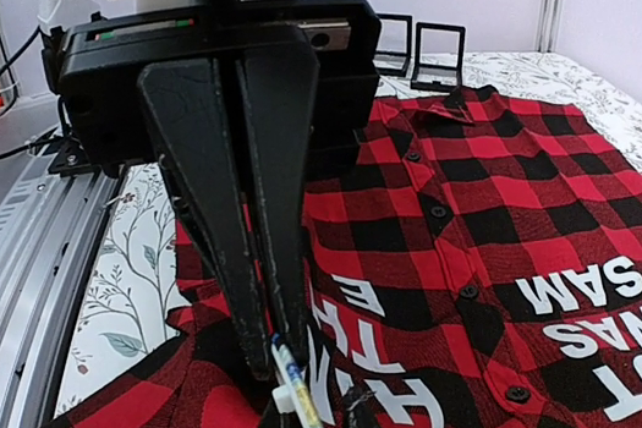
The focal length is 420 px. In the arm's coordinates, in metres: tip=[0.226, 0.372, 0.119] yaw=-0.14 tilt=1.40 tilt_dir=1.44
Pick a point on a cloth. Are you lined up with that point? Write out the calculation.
Cloth: pixel (503, 286)
Spot straight below the gripper: (317, 402)
Gap right in the picture: about 0.120 m
Gap up in the picture: about 0.121 m
Picture right, in the arm's axes = (cos(yaw), sin(yaw)) = (cos(-0.14), sin(-0.14)) = (0.990, -0.140)
Picture up, in the arm's axes = (-sin(yaw), cos(yaw)) = (0.140, 0.990)
Move = gap right * picture right + gap up * picture up = 0.120 * (0.990, -0.140) + 0.121 * (0.140, 0.990) = (0.136, 0.103) m
Target = tip + move = (0.226, 0.372) + (0.136, 0.103) = (0.362, 0.475) m
Length of the move = sqrt(0.136^2 + 0.103^2) = 0.171 m
Lined up (within 0.02 m)? 0.171 >= 0.02, so no
